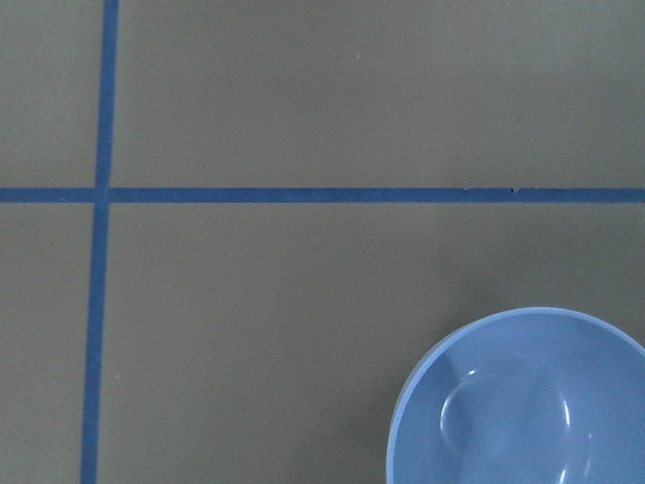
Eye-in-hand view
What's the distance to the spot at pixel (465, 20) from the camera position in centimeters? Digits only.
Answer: 31.3
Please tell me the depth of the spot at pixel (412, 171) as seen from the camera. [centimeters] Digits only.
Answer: 30.5
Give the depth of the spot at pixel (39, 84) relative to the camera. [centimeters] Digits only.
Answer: 30.1
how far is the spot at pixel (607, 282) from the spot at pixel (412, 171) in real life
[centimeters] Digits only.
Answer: 14.5
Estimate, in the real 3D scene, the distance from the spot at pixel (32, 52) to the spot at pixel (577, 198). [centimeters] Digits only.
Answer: 36.9
